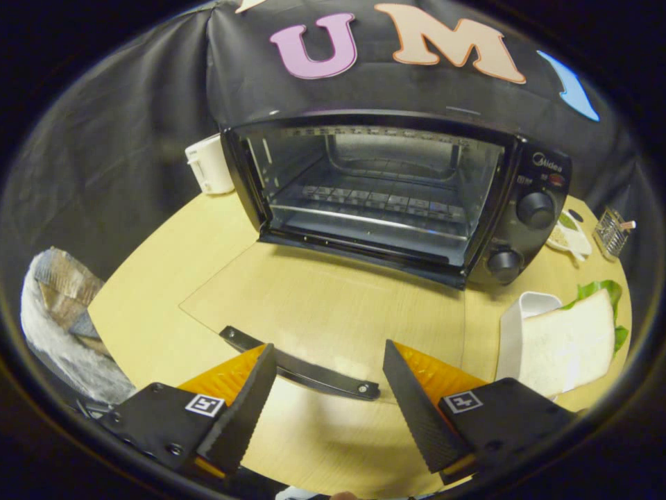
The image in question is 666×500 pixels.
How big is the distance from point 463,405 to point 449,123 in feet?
0.62

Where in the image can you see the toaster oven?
(392, 187)

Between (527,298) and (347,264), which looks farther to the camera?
(347,264)

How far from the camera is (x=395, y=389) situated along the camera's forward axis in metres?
0.10

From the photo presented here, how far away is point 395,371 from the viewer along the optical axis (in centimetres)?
11.2

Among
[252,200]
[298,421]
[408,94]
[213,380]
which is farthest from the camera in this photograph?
[408,94]

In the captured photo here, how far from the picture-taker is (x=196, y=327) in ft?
0.77

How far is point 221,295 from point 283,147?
0.799 ft

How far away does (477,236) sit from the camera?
0.18 metres

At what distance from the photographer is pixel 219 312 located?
0.25 m

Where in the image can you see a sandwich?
(569,340)

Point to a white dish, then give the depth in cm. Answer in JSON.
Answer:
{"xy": [515, 322], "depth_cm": 15.0}

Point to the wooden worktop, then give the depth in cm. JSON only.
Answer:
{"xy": [163, 278], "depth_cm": 31.7}

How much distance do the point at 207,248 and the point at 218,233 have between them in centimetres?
4.5

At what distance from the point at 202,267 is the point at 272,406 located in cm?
26.4

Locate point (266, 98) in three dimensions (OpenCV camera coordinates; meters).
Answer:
(-0.238, -0.620, 0.611)

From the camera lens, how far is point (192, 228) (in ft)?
1.41

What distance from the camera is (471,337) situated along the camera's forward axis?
19.0 cm

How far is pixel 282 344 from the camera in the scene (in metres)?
0.21

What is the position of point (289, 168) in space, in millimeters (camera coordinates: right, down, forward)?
(-62, -134, 304)

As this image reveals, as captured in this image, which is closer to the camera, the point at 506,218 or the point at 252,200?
the point at 506,218
